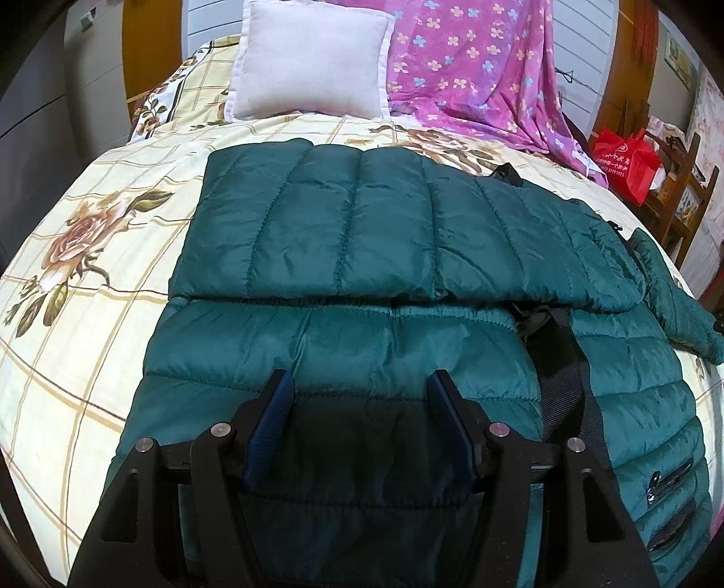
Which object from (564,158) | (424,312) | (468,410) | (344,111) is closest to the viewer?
(468,410)

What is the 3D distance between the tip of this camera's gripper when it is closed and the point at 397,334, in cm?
2.6

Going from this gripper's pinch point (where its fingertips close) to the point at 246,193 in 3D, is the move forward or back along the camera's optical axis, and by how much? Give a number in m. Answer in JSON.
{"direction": "forward", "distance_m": 0.026}

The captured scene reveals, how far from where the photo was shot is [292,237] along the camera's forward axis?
0.139 meters

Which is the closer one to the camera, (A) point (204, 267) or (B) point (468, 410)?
(B) point (468, 410)

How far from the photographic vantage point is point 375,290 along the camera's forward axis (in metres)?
0.134

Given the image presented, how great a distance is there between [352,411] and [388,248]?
8.0 cm

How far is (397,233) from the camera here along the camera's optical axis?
0.473ft

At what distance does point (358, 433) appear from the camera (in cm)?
10.1

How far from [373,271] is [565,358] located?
0.122 meters

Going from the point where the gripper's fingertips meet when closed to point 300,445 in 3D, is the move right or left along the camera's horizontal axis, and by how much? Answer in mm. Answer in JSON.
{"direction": "left", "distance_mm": 24}

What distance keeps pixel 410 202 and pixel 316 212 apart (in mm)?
57

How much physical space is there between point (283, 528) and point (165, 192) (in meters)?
0.367

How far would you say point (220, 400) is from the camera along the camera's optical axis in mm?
103

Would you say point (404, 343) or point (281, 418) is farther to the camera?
point (404, 343)

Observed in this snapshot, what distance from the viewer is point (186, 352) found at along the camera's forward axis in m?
0.115

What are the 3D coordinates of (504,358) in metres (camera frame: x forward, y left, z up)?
(0.132, -0.075, -0.029)

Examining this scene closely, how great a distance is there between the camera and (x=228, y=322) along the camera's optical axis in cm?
12.8

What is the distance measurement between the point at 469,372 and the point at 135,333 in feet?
0.693

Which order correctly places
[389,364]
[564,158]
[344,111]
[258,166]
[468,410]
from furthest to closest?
[564,158] → [344,111] → [258,166] → [389,364] → [468,410]

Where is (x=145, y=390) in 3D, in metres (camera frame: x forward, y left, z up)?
(0.099, 0.105, -0.042)

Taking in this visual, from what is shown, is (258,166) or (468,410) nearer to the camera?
(468,410)

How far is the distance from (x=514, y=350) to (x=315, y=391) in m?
0.108

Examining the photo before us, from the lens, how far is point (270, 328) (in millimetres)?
130

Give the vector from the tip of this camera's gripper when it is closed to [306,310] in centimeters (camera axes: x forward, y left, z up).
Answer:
(0.7, 2.8, 3.1)

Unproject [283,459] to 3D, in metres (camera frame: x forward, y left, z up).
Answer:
(0.092, 0.030, -0.060)

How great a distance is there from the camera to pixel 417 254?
0.139 metres
